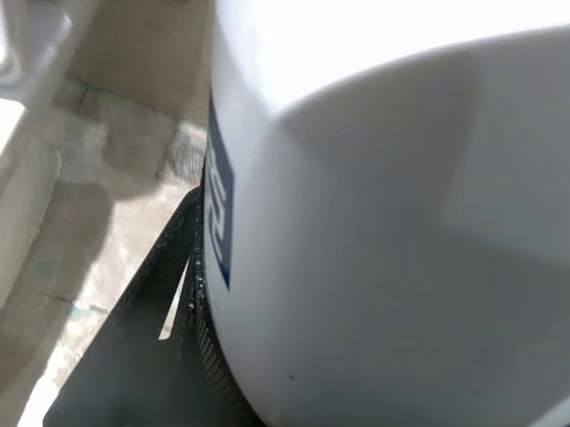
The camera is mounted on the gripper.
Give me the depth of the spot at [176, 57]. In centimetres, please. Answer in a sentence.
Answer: The range from the camera to the spot at [176, 57] is 77.2 centimetres.
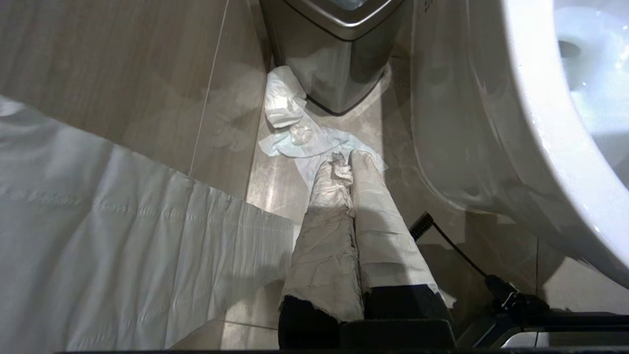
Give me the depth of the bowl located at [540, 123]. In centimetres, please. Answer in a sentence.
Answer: The range from the camera to the bowl located at [540, 123] is 26.0 centimetres.
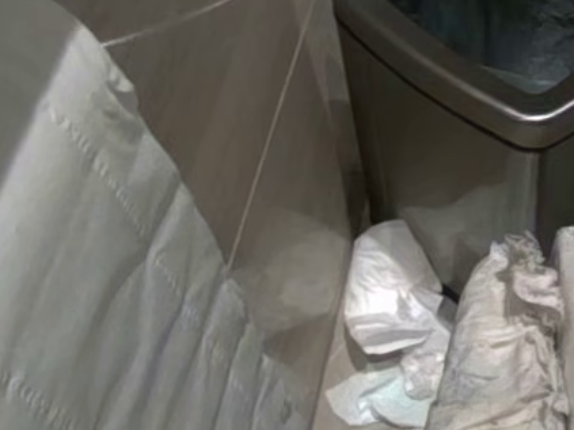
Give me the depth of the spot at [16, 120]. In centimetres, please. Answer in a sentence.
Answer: The range from the camera to the spot at [16, 120] is 19.2 centimetres.
